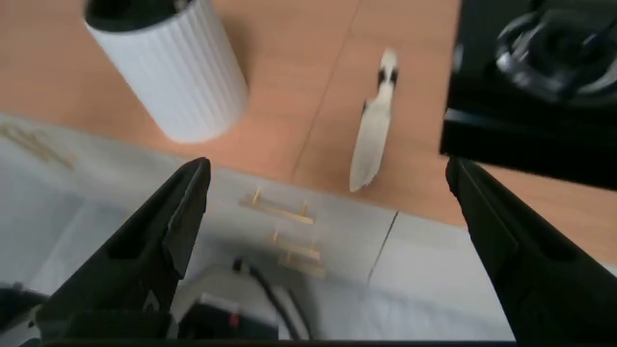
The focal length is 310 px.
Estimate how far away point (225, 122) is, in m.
0.481
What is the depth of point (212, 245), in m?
1.255
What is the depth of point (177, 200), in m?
0.097
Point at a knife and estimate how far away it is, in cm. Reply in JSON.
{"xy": [374, 122], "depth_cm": 45.1}
